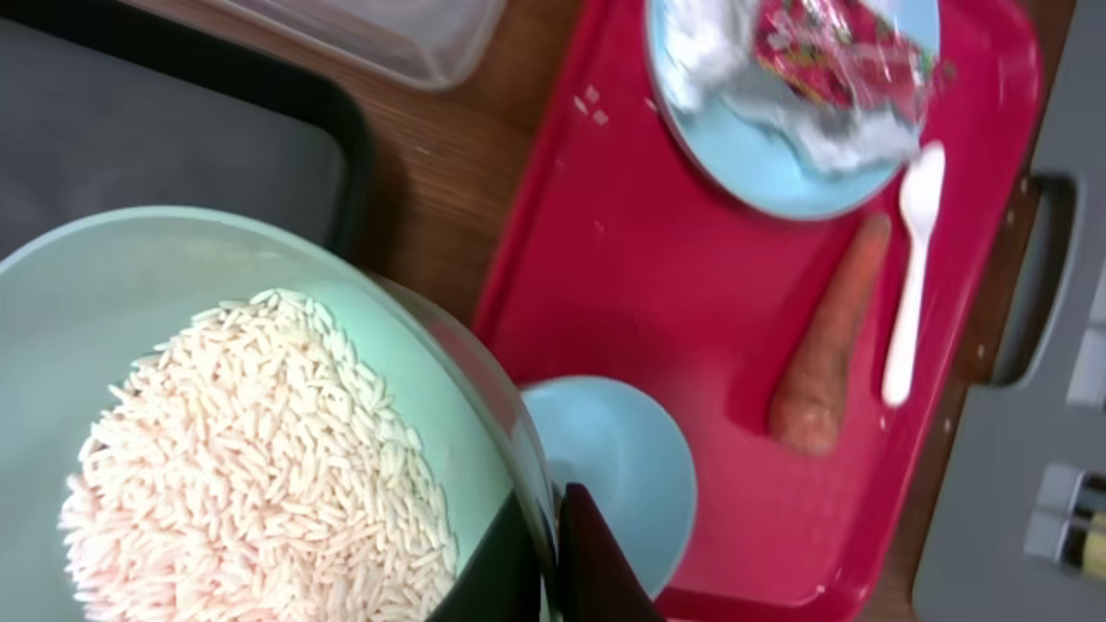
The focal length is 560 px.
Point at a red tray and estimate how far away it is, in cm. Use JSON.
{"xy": [654, 291], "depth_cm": 29.0}
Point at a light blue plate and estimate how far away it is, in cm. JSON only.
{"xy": [747, 156], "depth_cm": 29.5}
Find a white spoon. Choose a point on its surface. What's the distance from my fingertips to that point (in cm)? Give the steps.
Where the fingertips would meet: at (547, 511), depth: about 9.5 cm
White spoon: at (920, 196), depth: about 33.4 cm
Forward = object depth - fingertip depth = 33.4 - 9.5 = 23.9 cm
Right of the fingertips: about 22.1 cm
Down from the fingertips: about -10.4 cm
Straight-line distance = sqrt(forward^2 + right^2 + down^2) = sqrt(23.9^2 + 22.1^2 + (-10.4)^2) = 34.2 cm
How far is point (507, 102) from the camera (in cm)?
25.6
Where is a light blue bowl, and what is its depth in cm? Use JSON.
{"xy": [609, 432], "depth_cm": 26.7}
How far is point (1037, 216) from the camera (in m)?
0.389
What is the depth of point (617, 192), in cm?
27.7
